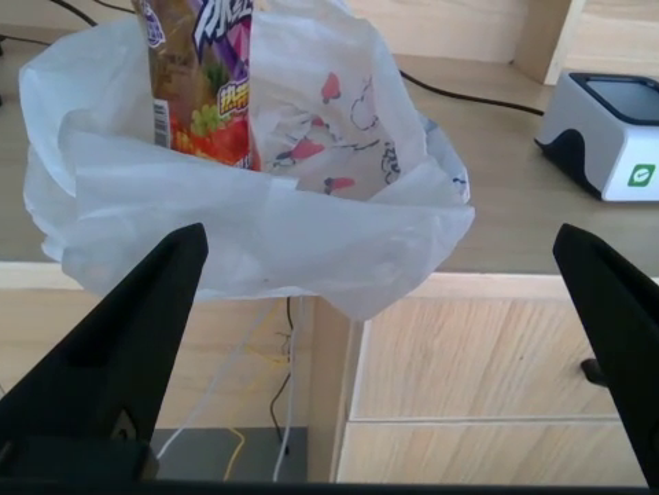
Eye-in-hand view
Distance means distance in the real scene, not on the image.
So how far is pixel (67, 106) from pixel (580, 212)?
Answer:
323 mm
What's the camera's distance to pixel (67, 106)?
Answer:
220 mm
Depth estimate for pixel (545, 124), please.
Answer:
397 mm
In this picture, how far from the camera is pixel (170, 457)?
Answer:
1048 mm
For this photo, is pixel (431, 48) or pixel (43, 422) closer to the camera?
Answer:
pixel (43, 422)
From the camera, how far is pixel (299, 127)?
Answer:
398 mm
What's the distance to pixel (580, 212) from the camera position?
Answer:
320 mm
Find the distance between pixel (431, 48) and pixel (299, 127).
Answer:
364 mm
